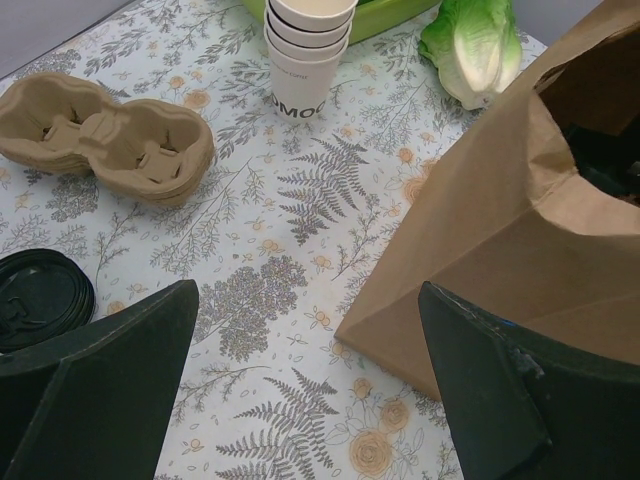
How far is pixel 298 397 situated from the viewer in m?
0.372

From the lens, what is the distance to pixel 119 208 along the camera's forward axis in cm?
42.2

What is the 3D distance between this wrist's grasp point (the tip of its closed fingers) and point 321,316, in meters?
0.261

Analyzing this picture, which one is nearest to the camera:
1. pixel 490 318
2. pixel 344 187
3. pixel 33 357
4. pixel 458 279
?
pixel 33 357

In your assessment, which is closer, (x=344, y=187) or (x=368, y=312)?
(x=368, y=312)

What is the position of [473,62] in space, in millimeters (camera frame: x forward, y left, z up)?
(473, -197, 221)

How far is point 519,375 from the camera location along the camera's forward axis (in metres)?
0.079

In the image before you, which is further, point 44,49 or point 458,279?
point 44,49

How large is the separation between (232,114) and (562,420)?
484 millimetres

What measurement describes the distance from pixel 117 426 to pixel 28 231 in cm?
40.2

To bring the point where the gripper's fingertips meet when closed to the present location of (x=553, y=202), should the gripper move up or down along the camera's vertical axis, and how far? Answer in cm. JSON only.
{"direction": "up", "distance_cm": 3.3}

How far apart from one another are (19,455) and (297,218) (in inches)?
15.24

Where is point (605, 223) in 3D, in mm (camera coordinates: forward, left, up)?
(135, -102, 7)

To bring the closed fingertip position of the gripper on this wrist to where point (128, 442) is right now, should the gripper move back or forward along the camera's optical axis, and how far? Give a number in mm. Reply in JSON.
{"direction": "back", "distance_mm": 54}

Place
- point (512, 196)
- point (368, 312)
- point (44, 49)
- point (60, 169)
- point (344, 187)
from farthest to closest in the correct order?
point (44, 49)
point (344, 187)
point (60, 169)
point (368, 312)
point (512, 196)

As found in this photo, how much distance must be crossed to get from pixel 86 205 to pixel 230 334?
21.1 centimetres

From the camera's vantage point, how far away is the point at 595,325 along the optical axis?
16.6cm

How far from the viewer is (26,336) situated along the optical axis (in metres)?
0.328

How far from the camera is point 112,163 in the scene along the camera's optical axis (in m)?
0.389

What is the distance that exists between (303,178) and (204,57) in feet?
0.729

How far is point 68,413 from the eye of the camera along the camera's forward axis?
0.235 feet

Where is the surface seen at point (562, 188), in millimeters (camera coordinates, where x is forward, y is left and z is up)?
(148, -95, 21)

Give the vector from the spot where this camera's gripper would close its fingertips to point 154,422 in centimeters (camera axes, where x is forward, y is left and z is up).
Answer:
(-3.9, 4.3, -3.3)

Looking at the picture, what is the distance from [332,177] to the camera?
1.542 ft

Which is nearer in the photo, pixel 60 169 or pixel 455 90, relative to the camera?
pixel 60 169

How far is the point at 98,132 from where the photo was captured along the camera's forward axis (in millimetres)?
381

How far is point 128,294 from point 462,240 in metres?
0.327
